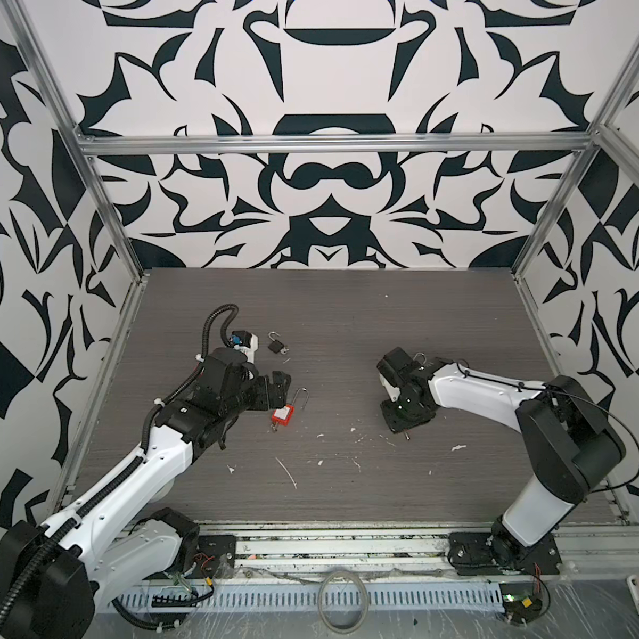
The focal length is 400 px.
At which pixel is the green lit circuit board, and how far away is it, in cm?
(521, 601), 71.5 cm
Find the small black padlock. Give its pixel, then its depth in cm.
(276, 345), 106.6 cm
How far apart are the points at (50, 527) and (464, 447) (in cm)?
77.4
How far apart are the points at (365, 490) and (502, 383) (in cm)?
41.3
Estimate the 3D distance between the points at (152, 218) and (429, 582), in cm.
108.4
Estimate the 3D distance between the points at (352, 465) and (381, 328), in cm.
42.1
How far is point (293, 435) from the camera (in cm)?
91.9
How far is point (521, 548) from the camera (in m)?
0.643
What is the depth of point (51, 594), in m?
0.386
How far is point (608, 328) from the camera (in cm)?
91.6
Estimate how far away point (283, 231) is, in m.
1.182
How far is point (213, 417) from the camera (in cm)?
59.0
